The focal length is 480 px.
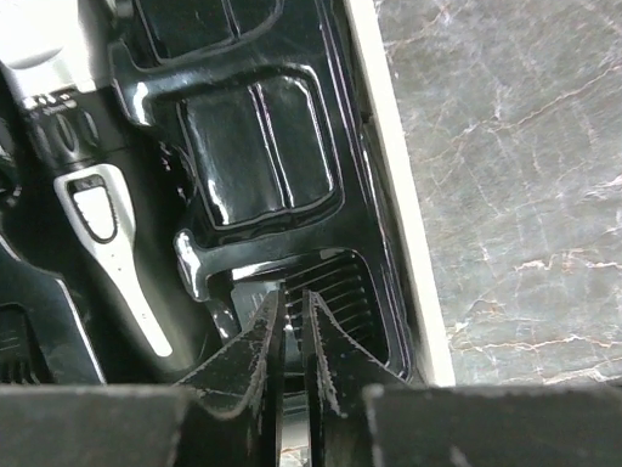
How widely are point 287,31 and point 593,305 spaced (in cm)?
18.5

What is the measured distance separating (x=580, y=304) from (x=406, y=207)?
0.127 metres

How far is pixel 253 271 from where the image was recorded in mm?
162

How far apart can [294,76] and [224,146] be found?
0.032 meters

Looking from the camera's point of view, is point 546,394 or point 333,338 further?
point 333,338

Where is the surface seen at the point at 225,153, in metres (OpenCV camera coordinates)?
(-0.028, -0.026, 0.155)

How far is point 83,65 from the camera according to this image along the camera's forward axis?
147 millimetres

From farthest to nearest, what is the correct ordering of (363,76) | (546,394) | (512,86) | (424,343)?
1. (512,86)
2. (424,343)
3. (363,76)
4. (546,394)

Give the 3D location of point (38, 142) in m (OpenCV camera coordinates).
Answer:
(-0.089, -0.030, 0.153)

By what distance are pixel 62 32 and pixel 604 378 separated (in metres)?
0.271

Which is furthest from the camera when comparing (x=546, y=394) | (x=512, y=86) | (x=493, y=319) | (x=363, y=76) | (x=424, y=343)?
(x=493, y=319)

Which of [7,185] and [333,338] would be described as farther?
[7,185]

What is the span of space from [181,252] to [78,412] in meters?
0.128

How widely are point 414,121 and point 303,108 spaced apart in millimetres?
67

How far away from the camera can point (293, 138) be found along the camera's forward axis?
0.152 meters

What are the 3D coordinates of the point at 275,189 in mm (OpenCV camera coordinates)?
(-12, -15, 157)

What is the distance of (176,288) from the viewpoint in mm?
170

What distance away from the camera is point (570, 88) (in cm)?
19.5

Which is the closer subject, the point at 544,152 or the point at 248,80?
the point at 248,80

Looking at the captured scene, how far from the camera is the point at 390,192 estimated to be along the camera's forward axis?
0.148 meters

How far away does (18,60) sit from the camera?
146mm

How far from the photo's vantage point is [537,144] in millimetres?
201

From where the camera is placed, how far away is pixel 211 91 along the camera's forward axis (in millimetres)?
150
